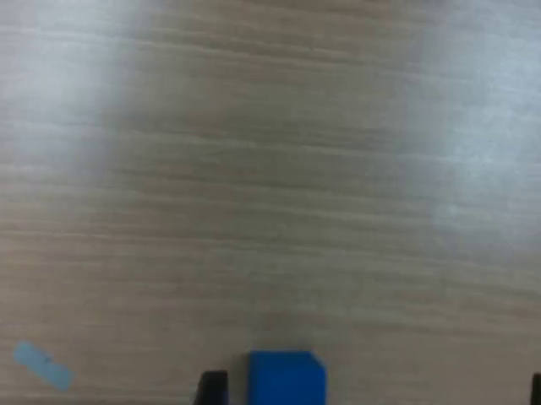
Q1. what's the real distance pixel column 118, row 309 to pixel column 518, row 364
A1. 6.6 inches

Q2. Work out how far pixel column 458, row 118 is from pixel column 233, row 127.
A2. 3.8 inches

Q3. Estimate the distance that separates pixel column 278, row 176 and pixel column 172, row 128.
A3. 1.8 inches

Q4. Estimate the camera's range to pixel column 118, row 309.
A4. 7.9 inches

Q5. Work out how far pixel column 458, row 118 is from the camera's viewpoint.
A5. 8.8 inches

Q6. Pixel column 518, row 364 is how far from the camera?
A6. 8.8 inches

Q7. How far does the camera sit from pixel column 233, row 127?
A7. 8.3 inches

Q8. Under 5 inches from the camera, pixel column 172, row 128? (yes/no)
A8. no

